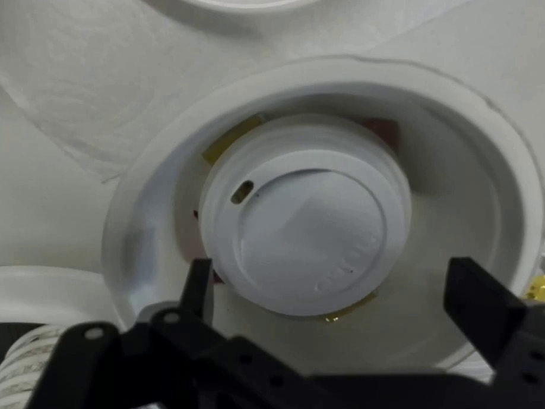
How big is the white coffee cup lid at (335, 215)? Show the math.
Actual span ~ 8.5 cm
Edge pixels: (200, 215), (409, 215)
Apparent span = 409 - 200 = 209 px
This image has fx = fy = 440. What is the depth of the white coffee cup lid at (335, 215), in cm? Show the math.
Distance = focal length * actual span / apparent span = 440 * 8.5 / 209 = 17.9 cm
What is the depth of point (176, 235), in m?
0.191
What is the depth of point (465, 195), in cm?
16.1
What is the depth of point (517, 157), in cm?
13.2
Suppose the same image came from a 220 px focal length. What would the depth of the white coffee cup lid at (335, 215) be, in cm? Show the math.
Distance = focal length * actual span / apparent span = 220 * 8.5 / 209 = 8.9 cm
